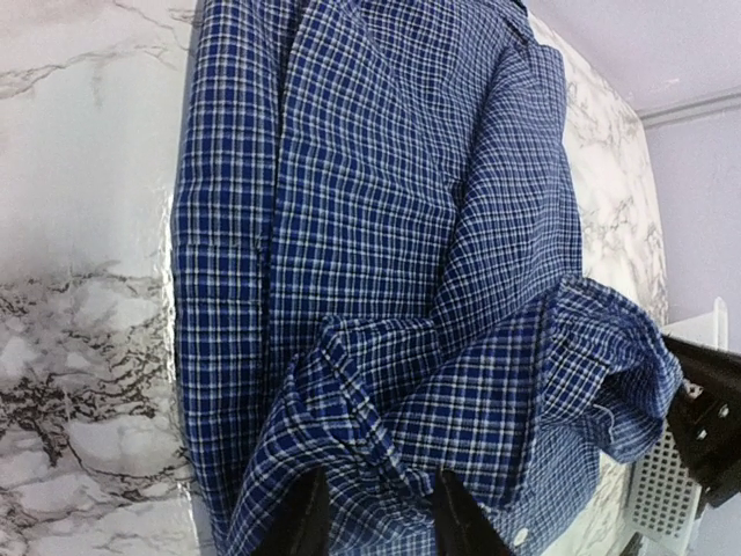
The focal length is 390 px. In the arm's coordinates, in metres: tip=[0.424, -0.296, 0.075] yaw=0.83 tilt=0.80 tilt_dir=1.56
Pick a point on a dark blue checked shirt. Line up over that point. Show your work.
Dark blue checked shirt: pixel (391, 321)
Where the gripper would land: (358, 476)
Offset right in the image ≈ 0.039 m
Offset up in the image ≈ 0.044 m
Image right, in the arm's axes = (cos(yaw), sin(yaw)) = (cos(0.83), sin(0.83)) = (0.675, 0.738)
Image up, in the arm's axes = (-sin(yaw), cos(yaw)) = (-0.738, 0.675)
Move = offset right * image right + offset up * image up = 0.039 * (0.675, 0.738) + 0.044 * (-0.738, 0.675) = (-0.006, 0.058) m
New position = tip + move = (0.424, -0.296) + (-0.006, 0.058) = (0.418, -0.238) m
Length of the move = sqrt((-0.006)^2 + 0.058^2) = 0.058 m
Lined up already (within 0.02 m)? 0.058 >= 0.02, so no
